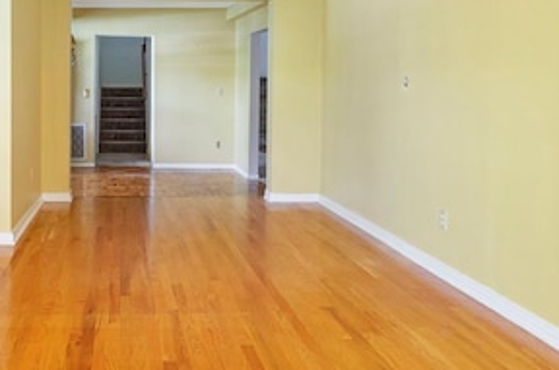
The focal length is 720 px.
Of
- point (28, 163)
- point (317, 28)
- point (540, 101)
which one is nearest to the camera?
point (540, 101)

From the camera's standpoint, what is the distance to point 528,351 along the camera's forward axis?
3.59m

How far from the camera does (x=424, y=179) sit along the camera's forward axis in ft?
16.8

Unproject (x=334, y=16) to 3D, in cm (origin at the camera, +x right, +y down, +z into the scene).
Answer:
(50, -161, 704)

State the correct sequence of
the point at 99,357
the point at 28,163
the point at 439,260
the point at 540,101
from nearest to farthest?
the point at 99,357 → the point at 540,101 → the point at 439,260 → the point at 28,163

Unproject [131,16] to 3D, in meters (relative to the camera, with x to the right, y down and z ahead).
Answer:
(-2.20, -2.52, 10.51)

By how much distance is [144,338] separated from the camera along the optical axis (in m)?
3.44

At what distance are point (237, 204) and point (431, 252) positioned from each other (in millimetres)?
2917

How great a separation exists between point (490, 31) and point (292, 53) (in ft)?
11.1

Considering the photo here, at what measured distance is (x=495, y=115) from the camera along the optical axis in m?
4.21

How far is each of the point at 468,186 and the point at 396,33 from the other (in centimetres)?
155

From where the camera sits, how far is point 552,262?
12.2 feet

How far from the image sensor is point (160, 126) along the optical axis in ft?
35.1

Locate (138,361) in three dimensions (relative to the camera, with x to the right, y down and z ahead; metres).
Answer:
(-0.62, 0.78, 3.14)

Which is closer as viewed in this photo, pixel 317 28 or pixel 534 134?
pixel 534 134

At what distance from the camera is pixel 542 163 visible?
3.79 meters

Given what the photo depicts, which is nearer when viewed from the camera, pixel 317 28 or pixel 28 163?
pixel 28 163

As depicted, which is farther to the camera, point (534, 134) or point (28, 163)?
point (28, 163)

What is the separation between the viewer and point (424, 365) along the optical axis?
3.34m

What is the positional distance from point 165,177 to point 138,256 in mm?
4733

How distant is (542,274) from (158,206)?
4310 millimetres

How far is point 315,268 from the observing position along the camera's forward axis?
4.97 metres

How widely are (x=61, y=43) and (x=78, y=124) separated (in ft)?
13.2
